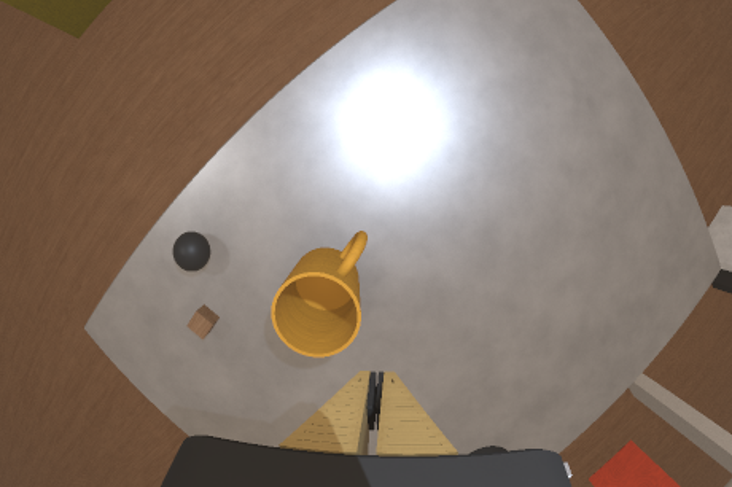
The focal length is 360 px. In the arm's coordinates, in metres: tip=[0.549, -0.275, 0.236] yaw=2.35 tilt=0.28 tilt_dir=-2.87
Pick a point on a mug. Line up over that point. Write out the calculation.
Mug: pixel (320, 301)
Where the gripper would land: (362, 255)
Error right in the picture: about -0.047 m
Error up in the picture: about -0.049 m
Picture right, in the arm's axes = (cos(yaw), sin(yaw)) = (cos(2.35), sin(2.35)) = (-0.703, 0.711)
Picture up, in the arm's axes = (-sin(yaw), cos(yaw)) = (-0.711, -0.703)
Move = error right * picture right + error up * picture up = -0.047 * (-0.703, 0.711) + (-0.049) * (-0.711, -0.703) = (0.068, 0.001) m
Target = tip + move = (0.549, -0.275) + (0.068, 0.001) = (0.617, -0.274) m
Distance to move = sqrt(0.068^2 + 0.001^2) = 0.068 m
Lined up before the move (within 0.02 m)? 0.068 >= 0.02, so no
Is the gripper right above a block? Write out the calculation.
Block: pixel (202, 322)
Where the gripper would land: (362, 255)
Error right in the picture: about -0.181 m
Error up in the picture: about -0.068 m
Picture right, in the arm's axes = (cos(yaw), sin(yaw)) = (cos(2.35), sin(2.35)) = (-0.703, 0.711)
Picture up, in the arm's axes = (-sin(yaw), cos(yaw)) = (-0.711, -0.703)
Move = error right * picture right + error up * picture up = -0.181 * (-0.703, 0.711) + (-0.068) * (-0.711, -0.703) = (0.176, -0.081) m
Target = tip + move = (0.549, -0.275) + (0.176, -0.081) = (0.725, -0.356) m
Distance to move = sqrt(0.176^2 + (-0.081)^2) = 0.194 m
Lined up (within 0.02 m)? 0.194 >= 0.02, so no
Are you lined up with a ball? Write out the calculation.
Ball: pixel (191, 252)
Where the gripper would land: (362, 255)
Error right in the picture: about -0.176 m
Error up in the picture: about 0.014 m
Picture right, in the arm's axes = (cos(yaw), sin(yaw)) = (cos(2.35), sin(2.35)) = (-0.703, 0.711)
Picture up, in the arm's axes = (-sin(yaw), cos(yaw)) = (-0.711, -0.703)
Move = error right * picture right + error up * picture up = -0.176 * (-0.703, 0.711) + 0.014 * (-0.711, -0.703) = (0.114, -0.135) m
Target = tip + move = (0.549, -0.275) + (0.114, -0.135) = (0.663, -0.410) m
Distance to move = sqrt(0.114^2 + (-0.135)^2) = 0.177 m
Lined up (within 0.02 m)? 0.177 >= 0.02, so no
